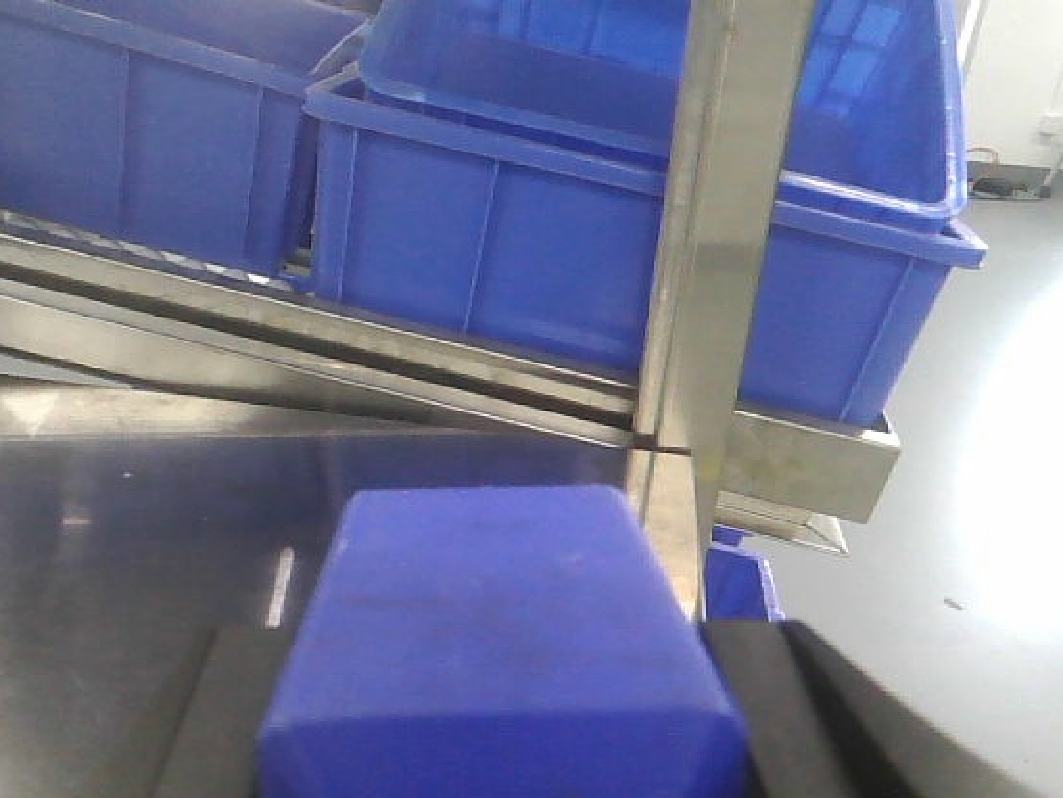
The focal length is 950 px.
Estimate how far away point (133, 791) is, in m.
0.084
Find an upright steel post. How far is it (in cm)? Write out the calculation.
Pixel: (722, 231)
Opposite edges: (658, 253), (759, 273)
Size in the image = √((759 − 658)² + (273 − 253)²) = 103 px
Real size ≈ 6.6 cm
Distance from the camera = focal length × real size ÷ size in the image = 950 × 6.6 ÷ 103 = 60.9 cm
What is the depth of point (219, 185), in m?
0.758
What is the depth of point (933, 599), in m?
2.011
